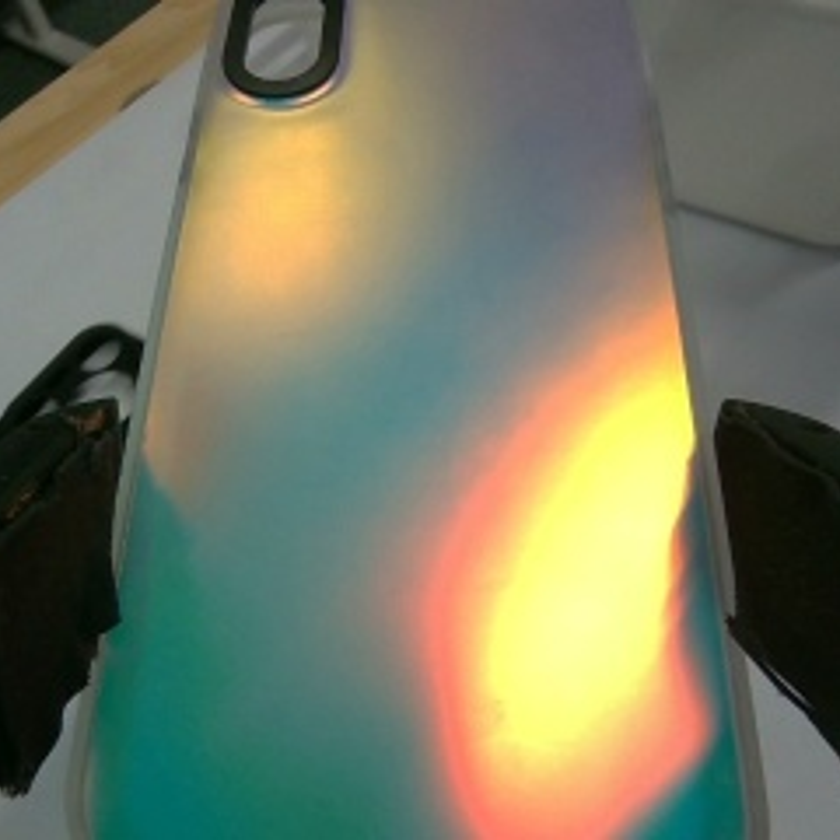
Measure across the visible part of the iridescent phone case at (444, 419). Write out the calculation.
Physical size ≈ 6.3 cm
Edges: (138, 419), (691, 419)
Size in pixels = 691 - 138 = 553 px
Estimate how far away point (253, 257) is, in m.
0.095
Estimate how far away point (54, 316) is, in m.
0.333
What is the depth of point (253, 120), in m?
0.105
